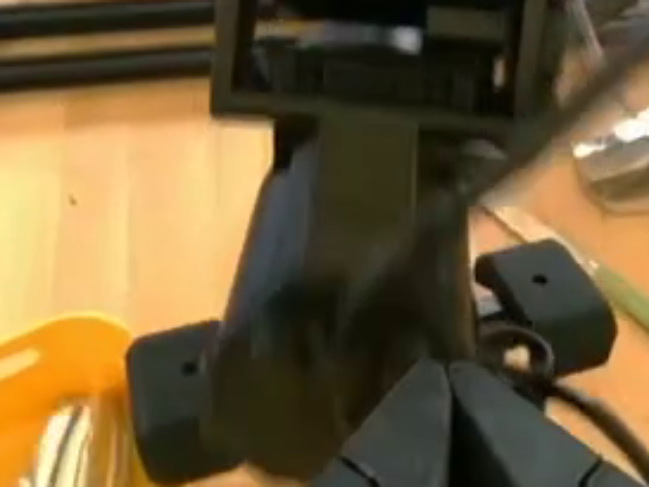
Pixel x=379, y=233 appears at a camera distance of 0.167 metres.
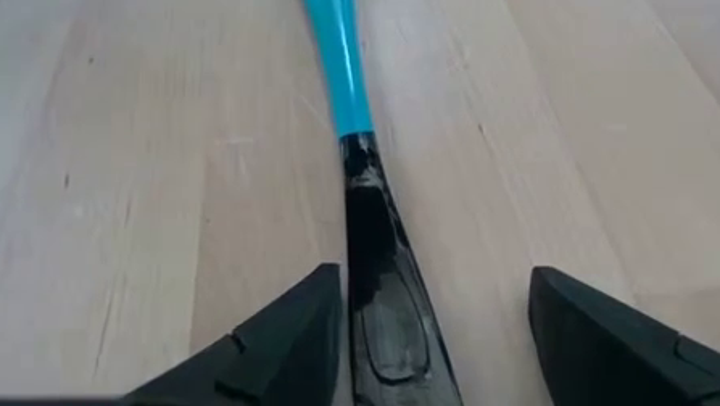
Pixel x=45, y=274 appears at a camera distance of 0.103 metres.
